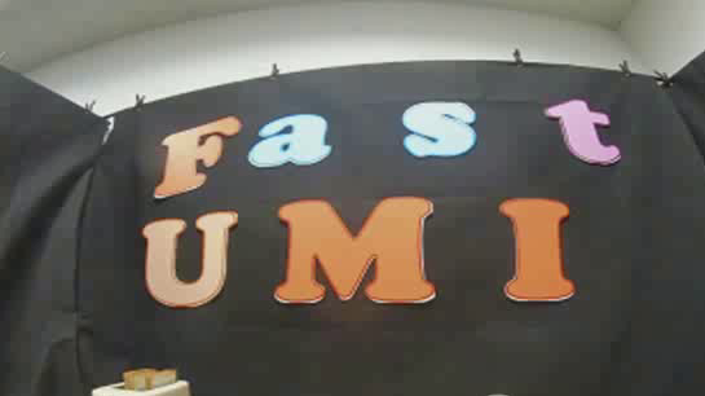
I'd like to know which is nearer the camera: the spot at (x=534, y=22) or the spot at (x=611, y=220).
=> spot at (x=611, y=220)
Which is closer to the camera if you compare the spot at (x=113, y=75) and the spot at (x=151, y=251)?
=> spot at (x=151, y=251)
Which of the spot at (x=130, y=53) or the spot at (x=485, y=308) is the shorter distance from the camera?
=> spot at (x=485, y=308)
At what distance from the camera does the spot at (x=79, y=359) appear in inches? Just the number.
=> 35.7
